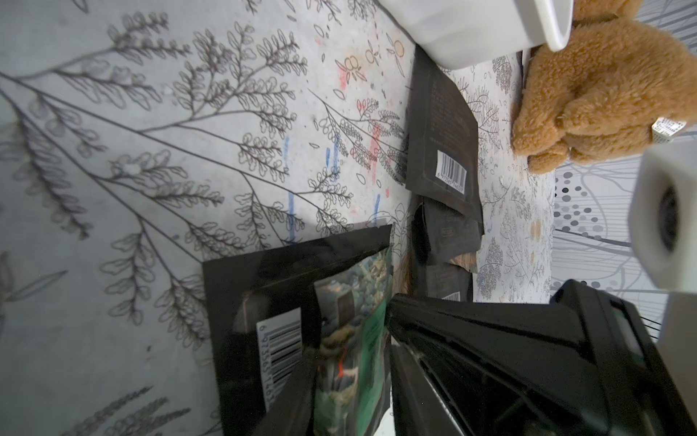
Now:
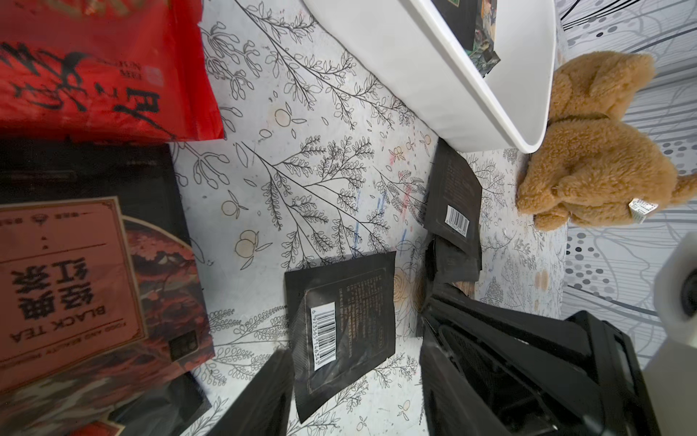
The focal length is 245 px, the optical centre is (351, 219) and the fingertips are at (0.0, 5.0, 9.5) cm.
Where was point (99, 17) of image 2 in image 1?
out of view
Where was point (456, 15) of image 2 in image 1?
out of view
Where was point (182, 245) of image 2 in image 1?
out of view
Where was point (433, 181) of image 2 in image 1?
[414, 116]
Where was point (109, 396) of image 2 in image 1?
out of view
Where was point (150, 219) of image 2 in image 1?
out of view
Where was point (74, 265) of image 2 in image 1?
out of view
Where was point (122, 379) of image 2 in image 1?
out of view
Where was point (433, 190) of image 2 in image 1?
[415, 130]
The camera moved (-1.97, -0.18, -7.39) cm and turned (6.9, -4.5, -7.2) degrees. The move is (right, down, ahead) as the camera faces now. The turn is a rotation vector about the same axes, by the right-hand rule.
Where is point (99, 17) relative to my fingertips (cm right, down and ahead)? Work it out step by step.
Match in image 1: out of view, so can't triangulate
Depth by eye ≈ 7.7 cm
Right of the camera ≈ -7.9 cm
Down from the camera ≈ -5.9 cm
From the fingertips = (right, down, depth) - fingertips = (-7.9, -5.9, 7.7) - (0.0, 5.0, 9.5) = (-7.9, -10.9, -1.8) cm
Would the fingertips close on that exact spot? no
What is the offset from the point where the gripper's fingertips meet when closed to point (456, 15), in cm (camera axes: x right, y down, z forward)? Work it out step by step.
Match in image 1: out of view, so can't triangulate
Depth by eye ≈ 16.8 cm
Right of the camera ≈ 7.2 cm
Down from the camera ≈ -13.1 cm
From the fingertips = (right, down, depth) - fingertips = (7.2, -13.1, 16.8) - (0.0, 5.0, 9.5) = (7.2, -18.1, 7.3) cm
Would the fingertips close on that exact spot? no
